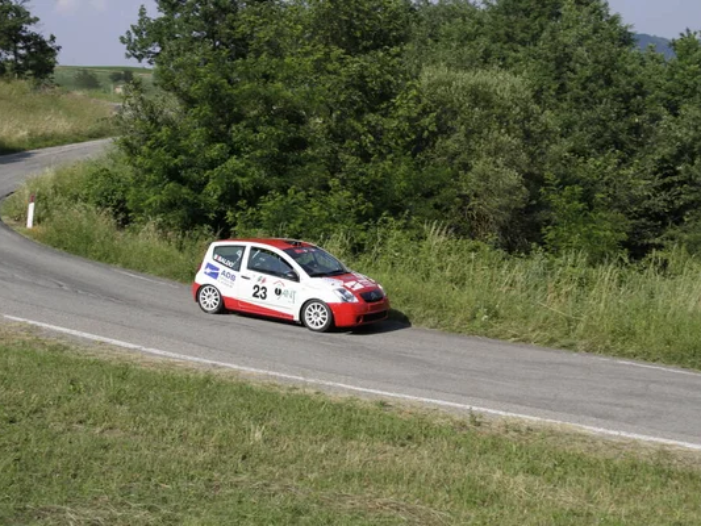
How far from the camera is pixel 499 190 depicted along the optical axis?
27525 mm

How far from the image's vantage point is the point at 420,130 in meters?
29.5

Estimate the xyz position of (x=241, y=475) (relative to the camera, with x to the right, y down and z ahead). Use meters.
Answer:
(-0.95, 1.86, 7.65)

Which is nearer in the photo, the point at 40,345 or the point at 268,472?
the point at 268,472

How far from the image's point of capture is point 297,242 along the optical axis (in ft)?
61.1

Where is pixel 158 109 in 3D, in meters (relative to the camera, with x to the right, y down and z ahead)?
(-6.06, -4.83, 27.61)

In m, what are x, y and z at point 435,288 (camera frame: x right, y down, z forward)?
(1.83, 0.55, 18.74)

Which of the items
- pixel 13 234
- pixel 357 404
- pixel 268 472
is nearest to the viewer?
pixel 268 472

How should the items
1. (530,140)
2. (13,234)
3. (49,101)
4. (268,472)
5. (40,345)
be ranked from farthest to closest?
(49,101) > (530,140) > (13,234) > (40,345) > (268,472)

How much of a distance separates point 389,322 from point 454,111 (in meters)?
14.1

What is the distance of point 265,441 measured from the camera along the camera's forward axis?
8.68 m

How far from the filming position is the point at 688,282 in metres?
18.5

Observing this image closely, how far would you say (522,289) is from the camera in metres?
19.0

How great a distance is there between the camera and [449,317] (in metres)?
17.8

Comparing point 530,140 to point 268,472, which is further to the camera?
point 530,140

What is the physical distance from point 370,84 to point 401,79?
1.58m

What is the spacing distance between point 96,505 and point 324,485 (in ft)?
6.24

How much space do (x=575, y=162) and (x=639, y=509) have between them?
25.0 m

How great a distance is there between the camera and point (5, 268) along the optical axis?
2040 cm

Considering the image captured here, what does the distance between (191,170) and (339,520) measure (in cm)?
1996

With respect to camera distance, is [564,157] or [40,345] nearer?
[40,345]

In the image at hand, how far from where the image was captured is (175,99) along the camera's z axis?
2805 cm

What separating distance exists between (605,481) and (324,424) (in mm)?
2946
